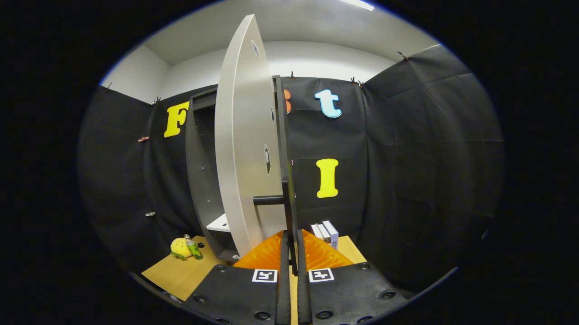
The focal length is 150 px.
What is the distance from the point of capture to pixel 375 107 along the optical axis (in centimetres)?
81.7

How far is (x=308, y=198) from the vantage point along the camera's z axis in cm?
97.0

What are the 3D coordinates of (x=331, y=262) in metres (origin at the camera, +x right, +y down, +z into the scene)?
(0.024, 0.066, 0.072)

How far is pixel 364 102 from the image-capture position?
0.914 metres

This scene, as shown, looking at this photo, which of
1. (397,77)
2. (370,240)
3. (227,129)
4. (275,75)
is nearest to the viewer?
(227,129)

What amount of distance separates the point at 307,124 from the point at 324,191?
1.719ft

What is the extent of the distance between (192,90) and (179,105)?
169 mm

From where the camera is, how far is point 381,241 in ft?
2.610

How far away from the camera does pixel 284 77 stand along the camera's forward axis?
89.6 centimetres

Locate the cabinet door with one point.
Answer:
(244, 149)

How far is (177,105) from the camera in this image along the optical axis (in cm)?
80.5

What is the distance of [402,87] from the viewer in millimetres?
544

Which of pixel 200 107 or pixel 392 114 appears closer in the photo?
pixel 200 107

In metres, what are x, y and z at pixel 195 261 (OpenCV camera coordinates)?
(-0.573, 0.628, 0.553)

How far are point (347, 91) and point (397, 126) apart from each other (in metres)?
0.503

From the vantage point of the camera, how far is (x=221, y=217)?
1.914ft

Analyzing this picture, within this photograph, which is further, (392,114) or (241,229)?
(392,114)

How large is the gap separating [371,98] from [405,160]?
55.3cm
